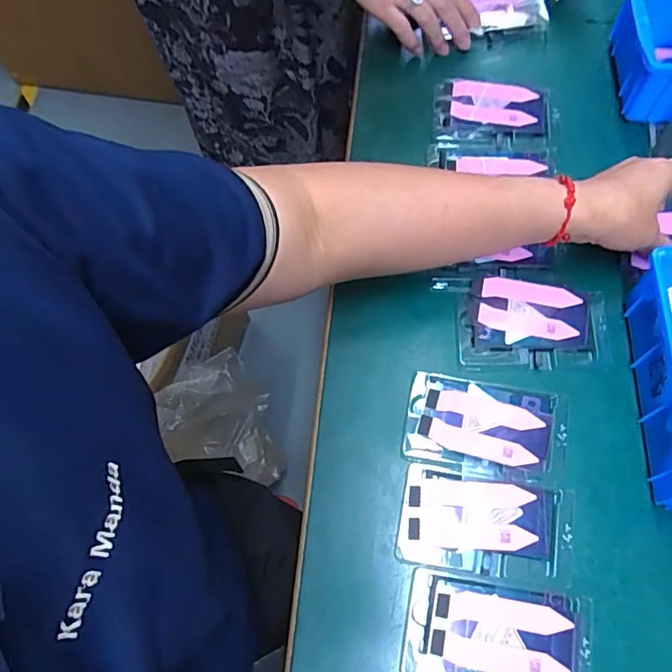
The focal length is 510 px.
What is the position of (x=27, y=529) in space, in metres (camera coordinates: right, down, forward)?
(-0.112, 0.072, 0.190)

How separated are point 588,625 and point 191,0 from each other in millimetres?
811

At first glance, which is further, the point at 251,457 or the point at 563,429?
the point at 251,457

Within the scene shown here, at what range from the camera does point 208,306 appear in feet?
0.976

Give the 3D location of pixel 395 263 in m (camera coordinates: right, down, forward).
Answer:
(0.048, -0.052, 0.398)

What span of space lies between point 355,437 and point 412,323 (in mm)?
113

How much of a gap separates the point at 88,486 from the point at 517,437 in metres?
0.294

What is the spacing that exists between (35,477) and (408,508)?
247mm

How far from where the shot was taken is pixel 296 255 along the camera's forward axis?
1.229 feet

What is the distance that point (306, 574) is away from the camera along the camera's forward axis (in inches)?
13.84

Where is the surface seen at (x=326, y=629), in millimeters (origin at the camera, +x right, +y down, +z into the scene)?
(-7, 210, 336)

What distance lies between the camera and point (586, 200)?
0.376 m

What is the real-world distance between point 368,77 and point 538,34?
0.187 m

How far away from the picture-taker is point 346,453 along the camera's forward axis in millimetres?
392

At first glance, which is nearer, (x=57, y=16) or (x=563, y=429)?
(x=563, y=429)

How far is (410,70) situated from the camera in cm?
60.5

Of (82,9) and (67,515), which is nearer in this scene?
(67,515)

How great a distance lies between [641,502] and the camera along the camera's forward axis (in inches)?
13.97

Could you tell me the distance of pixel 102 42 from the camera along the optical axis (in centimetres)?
163.2

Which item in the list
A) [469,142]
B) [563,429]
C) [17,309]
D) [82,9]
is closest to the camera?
[17,309]

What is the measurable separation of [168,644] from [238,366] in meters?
0.622

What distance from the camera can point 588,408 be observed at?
1.274ft

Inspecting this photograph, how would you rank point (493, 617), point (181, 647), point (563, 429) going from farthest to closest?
1. point (563, 429)
2. point (493, 617)
3. point (181, 647)
